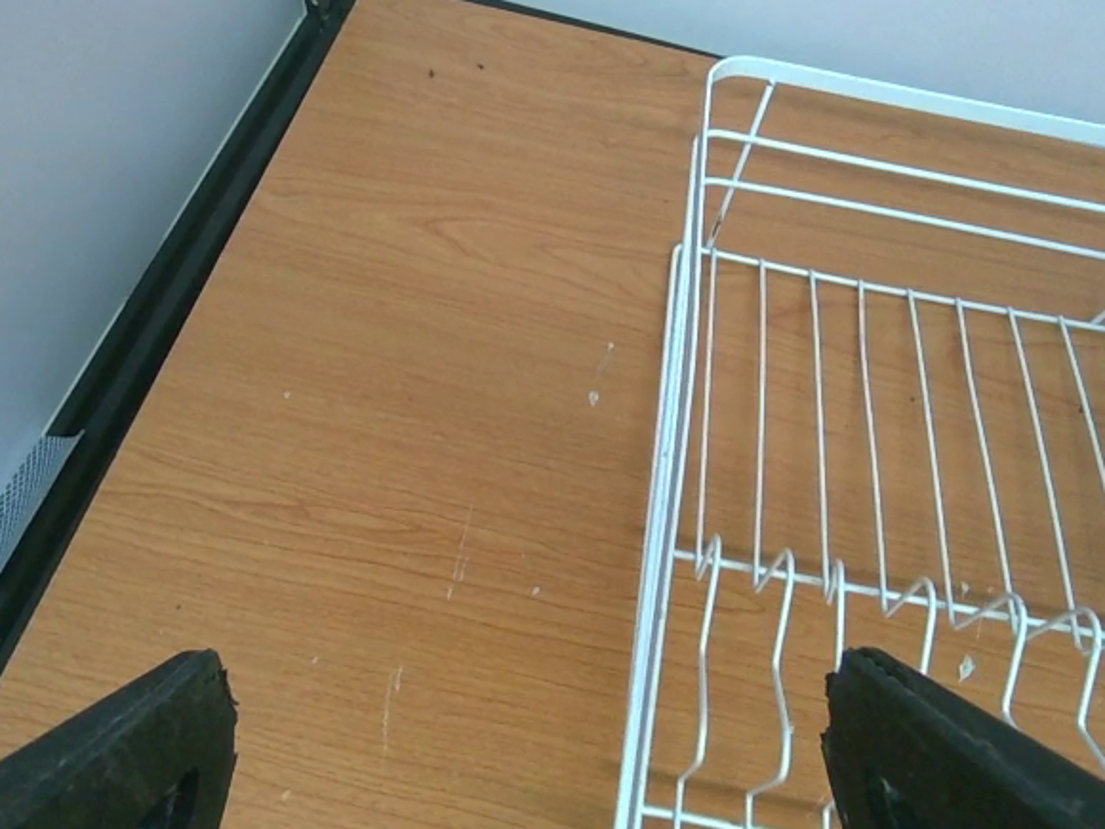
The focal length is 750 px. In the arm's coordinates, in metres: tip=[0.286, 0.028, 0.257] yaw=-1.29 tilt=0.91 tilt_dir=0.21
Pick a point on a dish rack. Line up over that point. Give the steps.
Dish rack: at (892, 450)
Where the gripper would land: (471, 773)
Error right in the image ≈ 0.220 m
Error up in the image ≈ 0.158 m
Image right, in the arm's axes = (cos(yaw), sin(yaw)) = (cos(-1.29), sin(-1.29)) = (0.277, -0.961)
Image up, in the arm's axes = (-sin(yaw), cos(yaw)) = (0.961, 0.277)
Move = error right · image right + error up · image up = 0.220 · (0.277, -0.961) + 0.158 · (0.961, 0.277) = (0.213, -0.168) m
Goal = tip + move = (0.286, 0.028) + (0.213, -0.168) = (0.499, -0.140) m
Distance to move = √(0.213² + (-0.168)²) = 0.271 m
Lined up before the move (within 0.02 m)? 0.271 ≥ 0.02, so no
